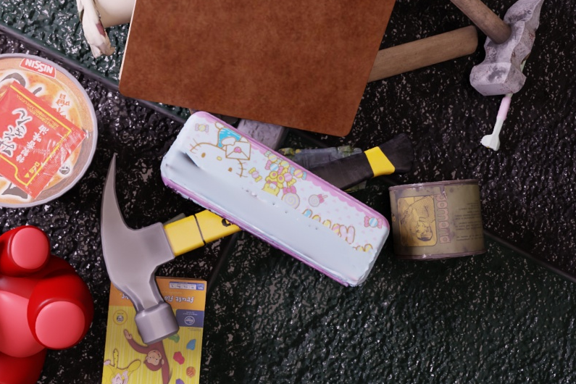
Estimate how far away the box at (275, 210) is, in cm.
60.5
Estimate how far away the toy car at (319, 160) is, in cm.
67.9
